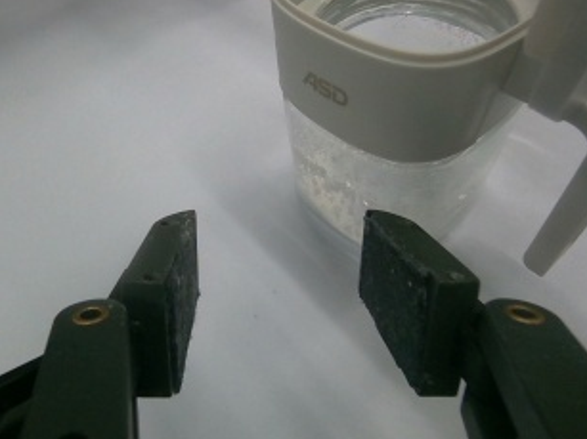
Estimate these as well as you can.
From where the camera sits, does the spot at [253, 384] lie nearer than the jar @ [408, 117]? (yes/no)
No
